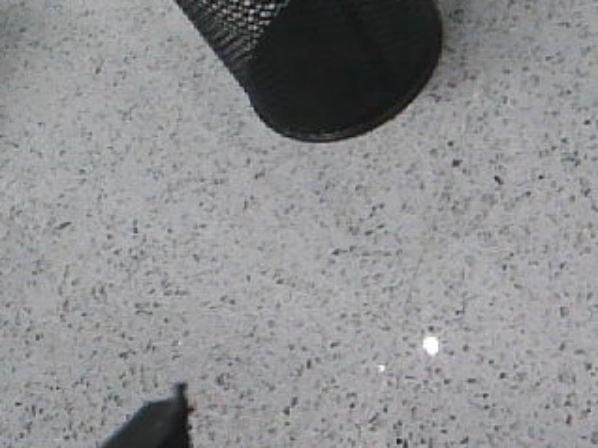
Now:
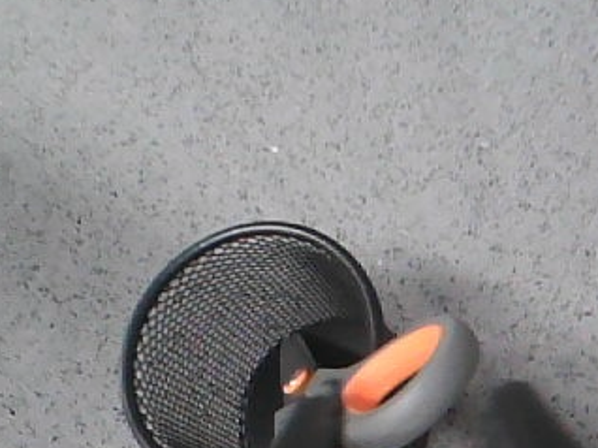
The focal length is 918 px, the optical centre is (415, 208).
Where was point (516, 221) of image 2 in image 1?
out of view
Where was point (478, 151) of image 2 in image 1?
out of view
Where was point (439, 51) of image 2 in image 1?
out of view
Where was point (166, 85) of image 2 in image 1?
out of view
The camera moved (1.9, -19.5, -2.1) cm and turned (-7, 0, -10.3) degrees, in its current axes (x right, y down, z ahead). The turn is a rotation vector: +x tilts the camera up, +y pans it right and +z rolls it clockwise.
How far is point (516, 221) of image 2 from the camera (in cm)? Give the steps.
Same point in image 1: out of view, so can't triangulate
Estimated depth ≈ 39.6 cm
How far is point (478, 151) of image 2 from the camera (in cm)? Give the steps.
Same point in image 1: out of view, so can't triangulate
Estimated depth ≈ 41.4 cm
